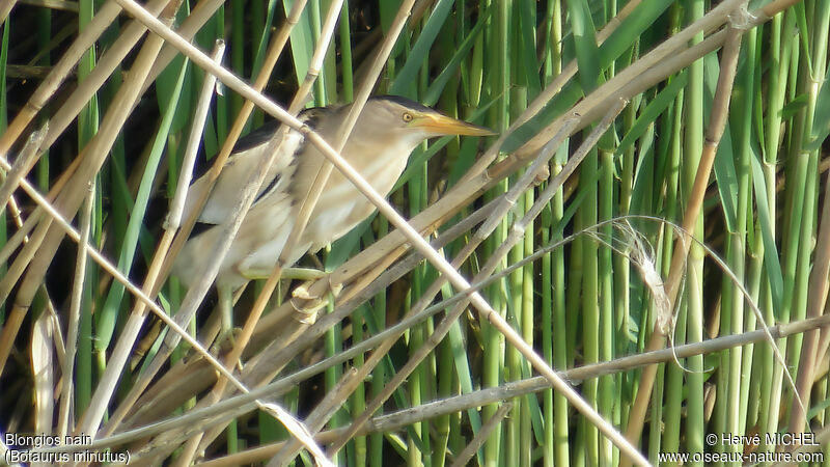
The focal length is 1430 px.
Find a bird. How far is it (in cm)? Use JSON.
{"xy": [295, 183], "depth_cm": 72.6}
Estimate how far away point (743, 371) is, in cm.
67.7
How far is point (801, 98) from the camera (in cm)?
67.1
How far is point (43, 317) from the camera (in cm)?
64.8
